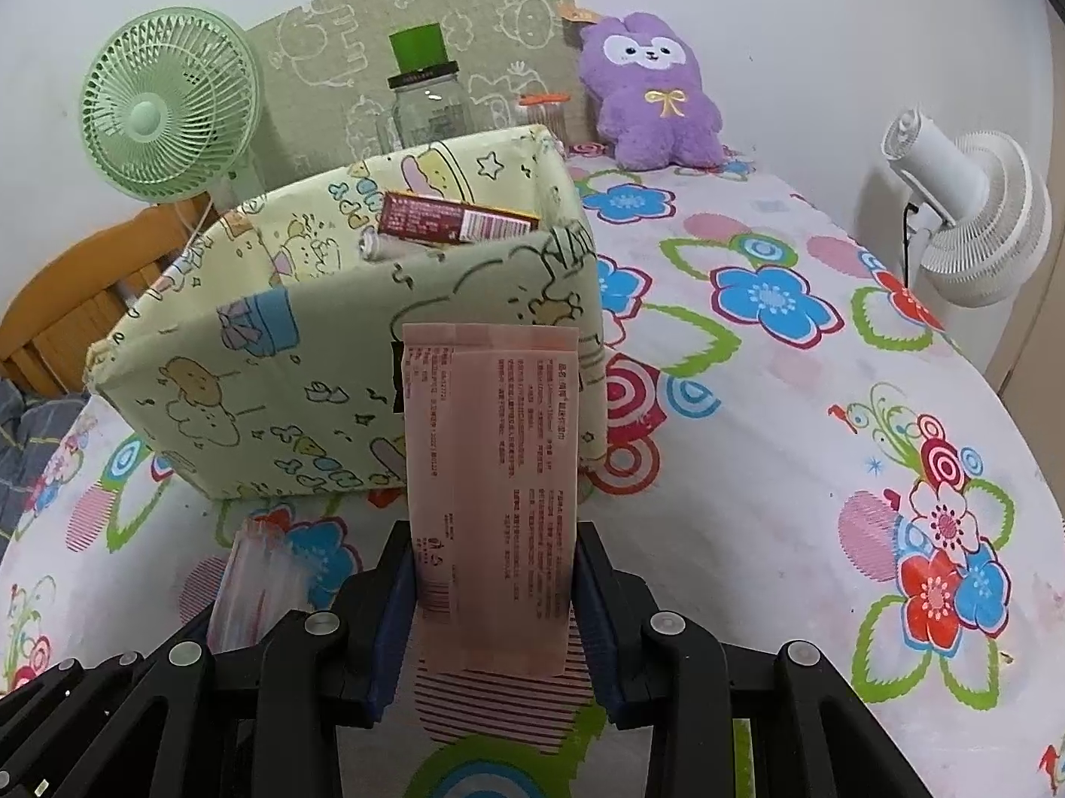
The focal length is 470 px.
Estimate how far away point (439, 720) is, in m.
0.122
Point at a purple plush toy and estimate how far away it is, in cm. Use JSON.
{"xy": [657, 115], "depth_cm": 36.6}
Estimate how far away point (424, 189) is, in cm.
23.1
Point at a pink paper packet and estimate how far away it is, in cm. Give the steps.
Pixel: (490, 393)
Edges: (408, 500), (576, 500)
Apparent size = 576 - 408 = 168 px
True size ≈ 3.8 cm
Distance from the camera = focal length · true size / apparent size = 470 · 3.8 / 168 = 10.6 cm
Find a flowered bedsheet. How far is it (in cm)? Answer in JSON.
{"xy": [812, 471], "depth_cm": 15.0}
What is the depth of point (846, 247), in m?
0.257
